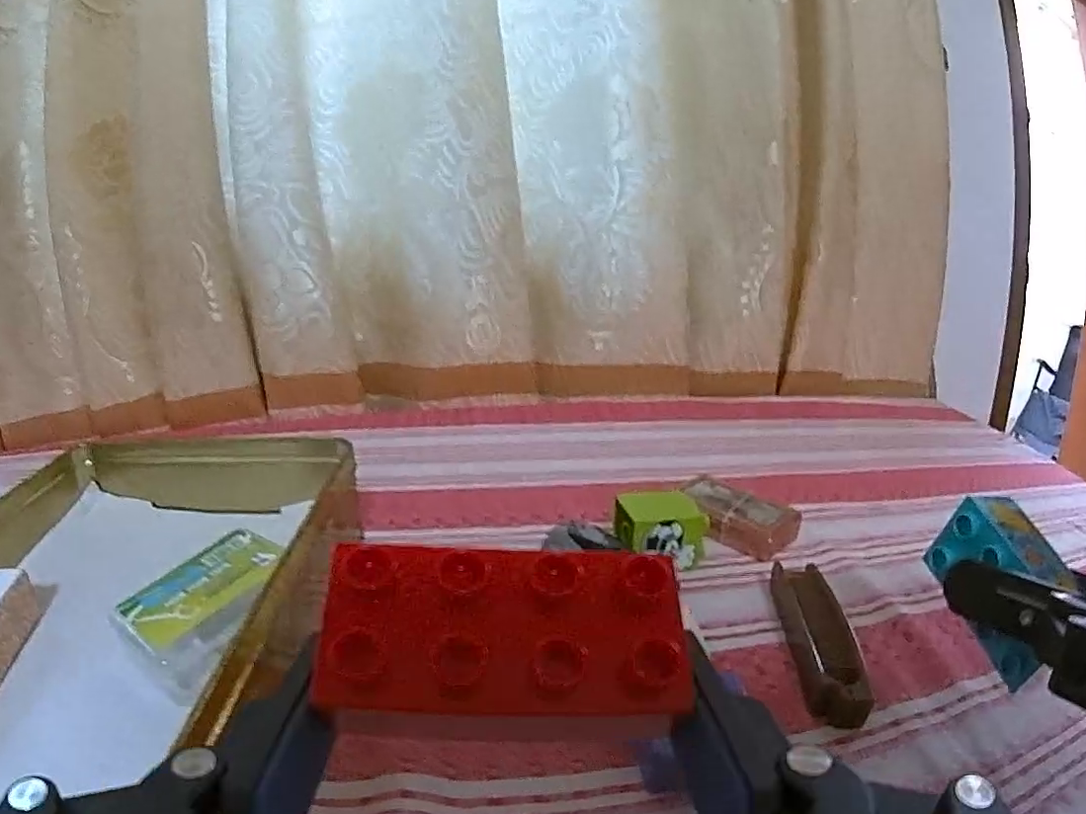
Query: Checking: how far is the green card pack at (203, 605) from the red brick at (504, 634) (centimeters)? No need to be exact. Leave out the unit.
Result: 16
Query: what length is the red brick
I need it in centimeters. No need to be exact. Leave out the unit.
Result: 6
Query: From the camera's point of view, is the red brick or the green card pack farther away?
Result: green card pack
